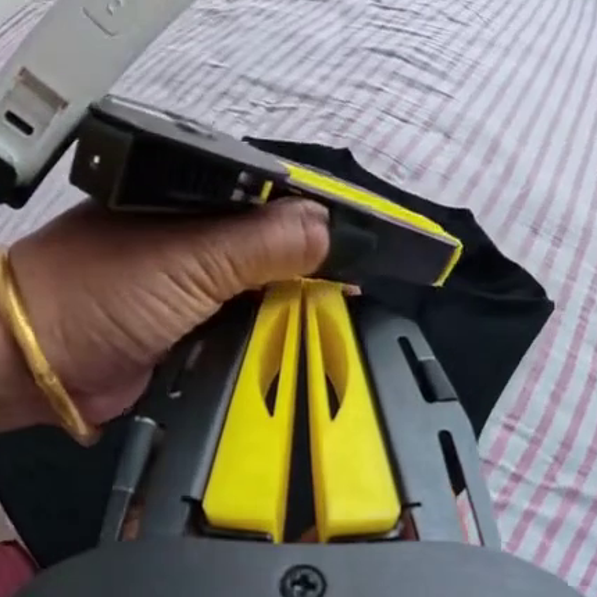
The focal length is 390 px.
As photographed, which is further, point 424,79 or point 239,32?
point 239,32

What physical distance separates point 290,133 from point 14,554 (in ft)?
2.33

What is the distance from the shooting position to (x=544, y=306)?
16.01 inches

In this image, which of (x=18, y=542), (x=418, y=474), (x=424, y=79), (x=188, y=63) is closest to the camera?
(x=418, y=474)

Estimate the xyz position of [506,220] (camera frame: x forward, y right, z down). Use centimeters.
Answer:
(46.9, 27.6, -10.4)

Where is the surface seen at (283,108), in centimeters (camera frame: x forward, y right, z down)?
(59.3, -2.5, -30.9)

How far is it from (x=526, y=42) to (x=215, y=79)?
0.63 meters

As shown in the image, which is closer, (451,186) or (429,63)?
(451,186)

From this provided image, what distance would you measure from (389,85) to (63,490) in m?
0.76

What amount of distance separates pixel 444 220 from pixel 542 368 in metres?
0.22

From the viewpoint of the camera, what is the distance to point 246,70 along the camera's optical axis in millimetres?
652

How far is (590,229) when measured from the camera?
0.45m

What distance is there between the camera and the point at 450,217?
18.52 inches

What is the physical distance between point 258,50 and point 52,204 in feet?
1.58

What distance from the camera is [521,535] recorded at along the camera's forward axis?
1.042 ft

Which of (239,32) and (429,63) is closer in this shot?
(429,63)

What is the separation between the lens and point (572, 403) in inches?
14.27

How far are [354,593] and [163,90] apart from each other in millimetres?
801

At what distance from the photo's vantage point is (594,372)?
1.223 feet

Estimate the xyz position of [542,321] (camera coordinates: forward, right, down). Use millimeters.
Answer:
(401, 283, 28)

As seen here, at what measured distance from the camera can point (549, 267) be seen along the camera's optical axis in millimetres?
436

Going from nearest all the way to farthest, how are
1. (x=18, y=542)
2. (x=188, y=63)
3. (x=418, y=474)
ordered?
(x=418, y=474)
(x=18, y=542)
(x=188, y=63)

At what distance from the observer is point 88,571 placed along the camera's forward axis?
45mm
